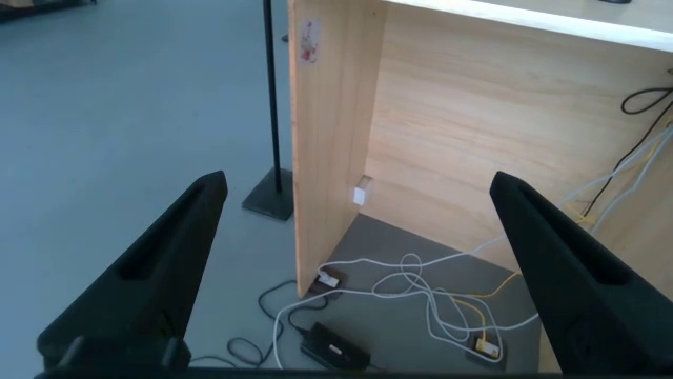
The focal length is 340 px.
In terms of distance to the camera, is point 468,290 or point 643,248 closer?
point 643,248

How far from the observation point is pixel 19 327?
3.454 ft

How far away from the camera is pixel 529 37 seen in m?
0.83

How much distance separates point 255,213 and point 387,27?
2.778ft

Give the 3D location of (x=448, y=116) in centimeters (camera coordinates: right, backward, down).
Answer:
(33.2, -102.8, -23.5)

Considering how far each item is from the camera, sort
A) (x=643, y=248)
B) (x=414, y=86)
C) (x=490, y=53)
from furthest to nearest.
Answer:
(x=414, y=86)
(x=490, y=53)
(x=643, y=248)

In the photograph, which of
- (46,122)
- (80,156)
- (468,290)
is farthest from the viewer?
(46,122)

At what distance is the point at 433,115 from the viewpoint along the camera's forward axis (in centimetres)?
104.5

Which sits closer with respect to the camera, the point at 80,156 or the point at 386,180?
the point at 386,180

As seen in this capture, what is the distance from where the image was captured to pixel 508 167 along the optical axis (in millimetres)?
1044

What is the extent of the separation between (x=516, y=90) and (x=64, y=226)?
1.62 meters

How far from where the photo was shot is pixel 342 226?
1.27m

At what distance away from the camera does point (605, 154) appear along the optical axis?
35.80 inches

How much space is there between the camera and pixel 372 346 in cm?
106.9

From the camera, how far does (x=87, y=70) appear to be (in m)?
2.20

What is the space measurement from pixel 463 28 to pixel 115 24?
9.493ft

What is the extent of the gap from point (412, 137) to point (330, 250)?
19.08 inches

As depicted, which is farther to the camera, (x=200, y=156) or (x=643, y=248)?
(x=200, y=156)

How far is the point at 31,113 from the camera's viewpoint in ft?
6.06

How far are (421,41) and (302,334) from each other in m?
0.91

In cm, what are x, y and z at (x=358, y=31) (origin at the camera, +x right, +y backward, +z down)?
(5.1, -81.1, -38.5)

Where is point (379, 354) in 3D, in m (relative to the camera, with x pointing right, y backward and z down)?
(0.130, -1.055, 0.481)

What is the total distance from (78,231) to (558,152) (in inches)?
65.24
